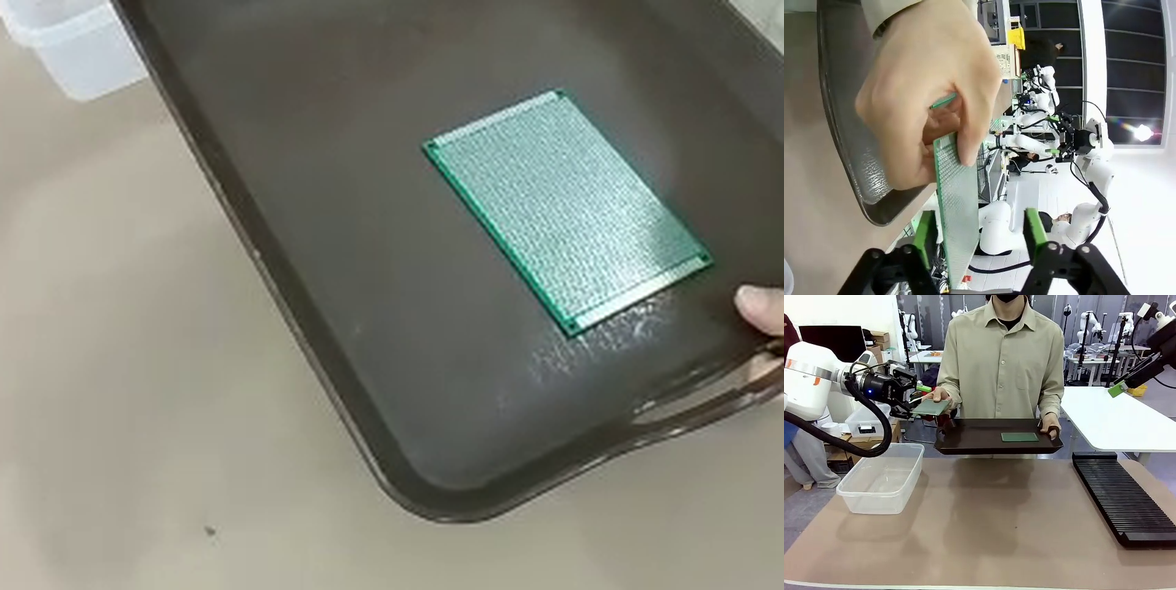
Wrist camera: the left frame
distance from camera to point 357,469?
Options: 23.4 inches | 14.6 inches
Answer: 23.4 inches
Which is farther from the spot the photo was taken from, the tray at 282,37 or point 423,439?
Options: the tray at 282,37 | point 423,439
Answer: the tray at 282,37
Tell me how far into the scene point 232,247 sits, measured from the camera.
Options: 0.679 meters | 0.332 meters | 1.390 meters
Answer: 0.679 meters
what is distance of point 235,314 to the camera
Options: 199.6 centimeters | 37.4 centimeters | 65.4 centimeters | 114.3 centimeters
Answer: 65.4 centimeters
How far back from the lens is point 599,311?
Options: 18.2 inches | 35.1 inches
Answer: 18.2 inches
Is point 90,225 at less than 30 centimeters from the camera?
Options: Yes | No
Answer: No
